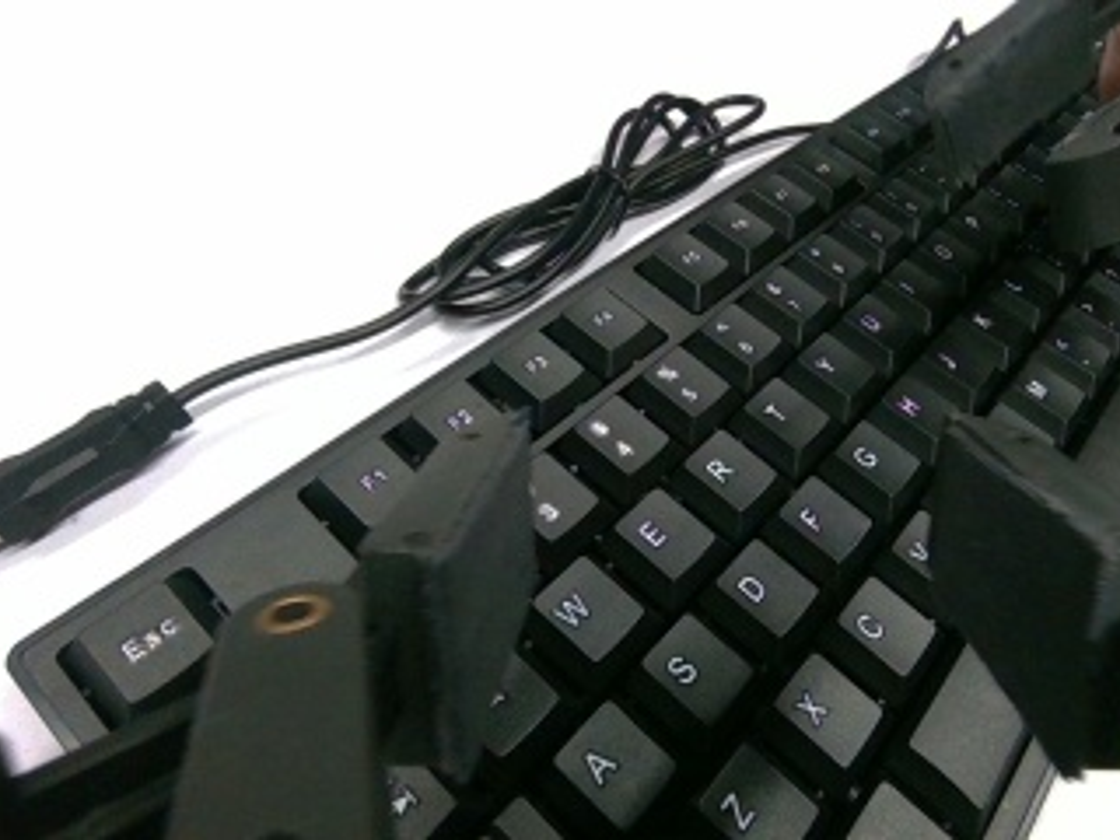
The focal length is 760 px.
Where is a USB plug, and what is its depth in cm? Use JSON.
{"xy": [47, 481], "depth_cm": 13.0}
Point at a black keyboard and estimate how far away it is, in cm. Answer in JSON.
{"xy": [747, 698], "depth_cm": 11.7}
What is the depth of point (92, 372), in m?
0.15
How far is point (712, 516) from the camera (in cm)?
13.7
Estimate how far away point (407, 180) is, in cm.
20.8
